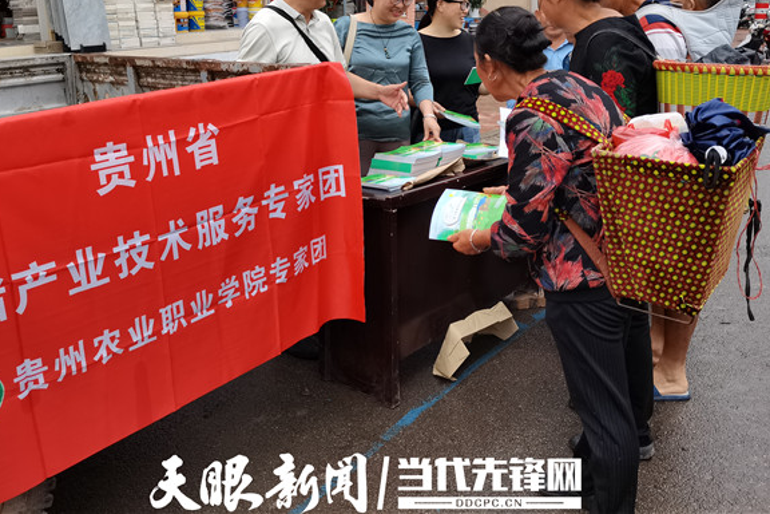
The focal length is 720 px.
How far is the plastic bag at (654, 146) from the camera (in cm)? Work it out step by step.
Edges: (612, 151), (696, 162)
Actual size ~ 21.7 cm
Apparent size = sqrt((696 - 612)**2 + (162 - 151)**2) = 85 px
Depth = focal length * actual size / apparent size = 720 * 21.7 / 85 = 183.8 cm
